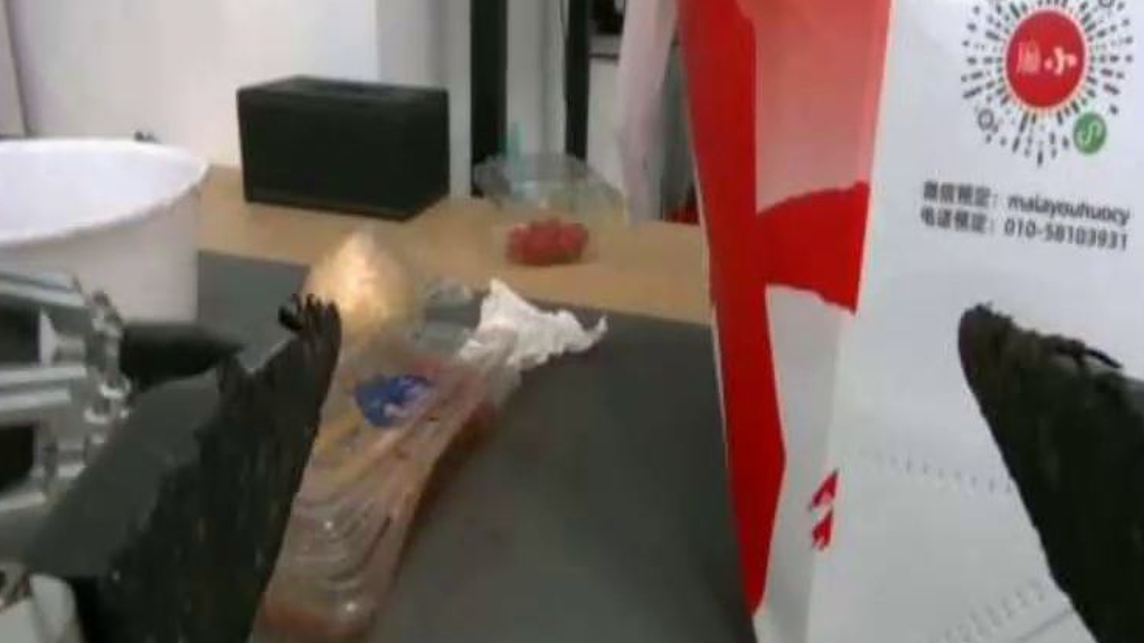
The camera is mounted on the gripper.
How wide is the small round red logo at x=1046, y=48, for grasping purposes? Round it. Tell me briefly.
Looks like 2cm.
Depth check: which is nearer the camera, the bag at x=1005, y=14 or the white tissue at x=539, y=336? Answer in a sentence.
It's the bag.
